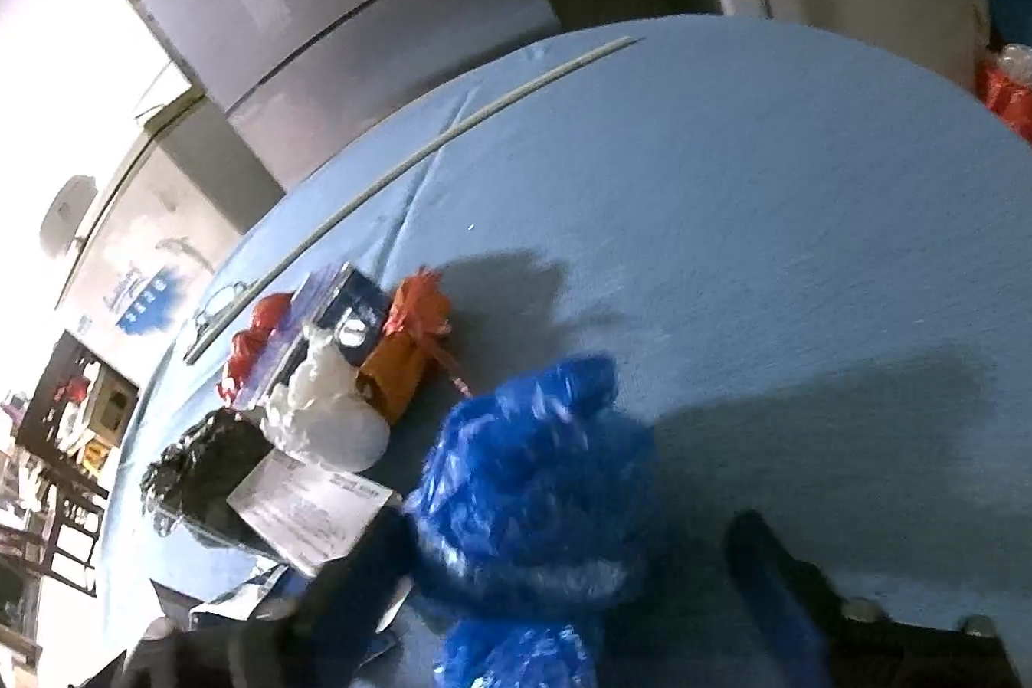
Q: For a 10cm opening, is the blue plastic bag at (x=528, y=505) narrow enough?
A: yep
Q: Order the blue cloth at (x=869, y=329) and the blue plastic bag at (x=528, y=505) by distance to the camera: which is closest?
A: In the comparison between the blue cloth at (x=869, y=329) and the blue plastic bag at (x=528, y=505), the closer to the camera is the blue plastic bag.
